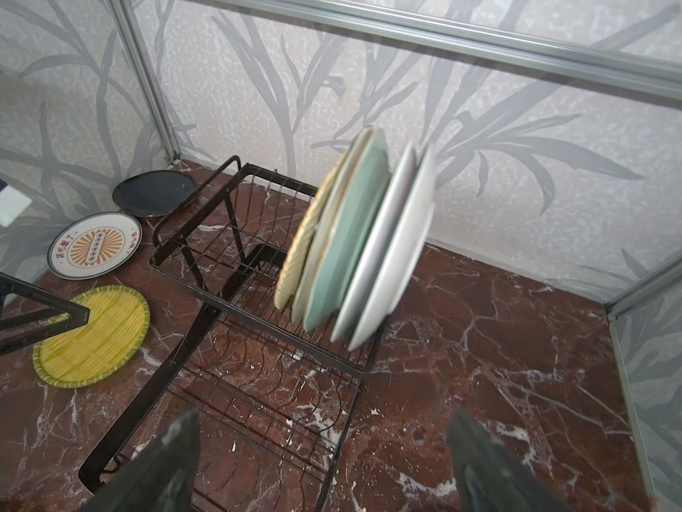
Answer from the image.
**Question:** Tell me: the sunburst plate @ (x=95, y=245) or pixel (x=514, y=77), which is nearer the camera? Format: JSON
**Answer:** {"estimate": "pixel (x=514, y=77)"}

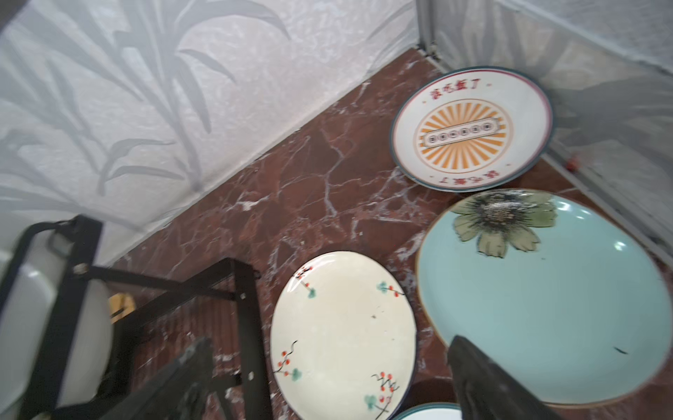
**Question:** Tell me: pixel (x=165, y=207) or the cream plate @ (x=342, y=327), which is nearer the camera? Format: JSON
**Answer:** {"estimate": "cream plate @ (x=342, y=327)"}

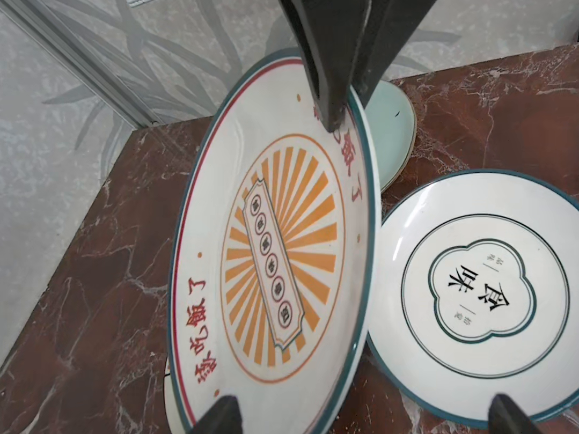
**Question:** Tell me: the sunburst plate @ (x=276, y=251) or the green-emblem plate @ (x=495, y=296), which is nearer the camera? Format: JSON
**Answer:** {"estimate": "sunburst plate"}

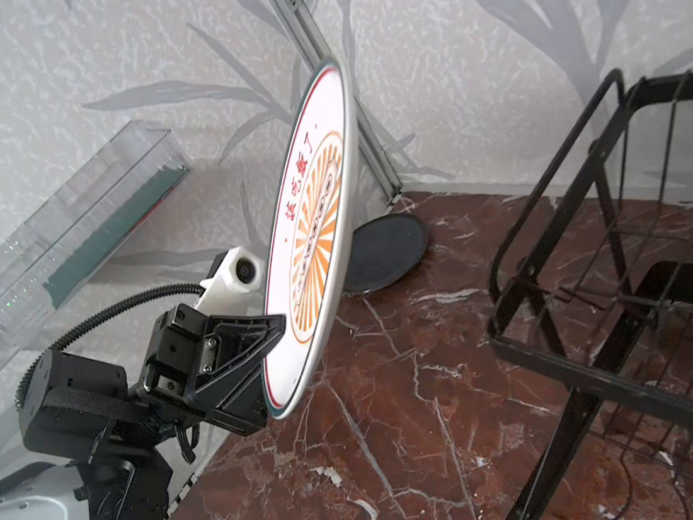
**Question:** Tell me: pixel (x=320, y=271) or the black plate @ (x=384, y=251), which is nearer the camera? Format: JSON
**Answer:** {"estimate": "pixel (x=320, y=271)"}

